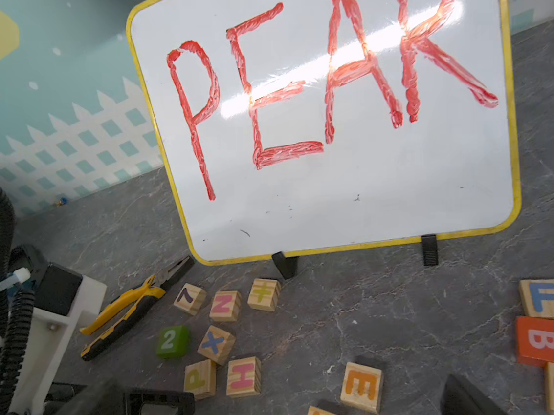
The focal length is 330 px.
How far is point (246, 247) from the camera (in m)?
0.394
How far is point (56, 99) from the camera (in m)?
0.620
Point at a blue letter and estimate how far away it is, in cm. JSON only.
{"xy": [539, 296], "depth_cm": 26.3}
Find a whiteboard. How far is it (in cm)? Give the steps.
Pixel: (297, 186)
Endpoints: (150, 109), (510, 69)
Size in pixels = √((510 − 150)² + (109 − 69)²) = 362 px
Physical size ≈ 36.4 cm
Distance = focal length × physical size / size in pixels = 330 × 36.4 / 362 = 33.2 cm
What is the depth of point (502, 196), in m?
0.297
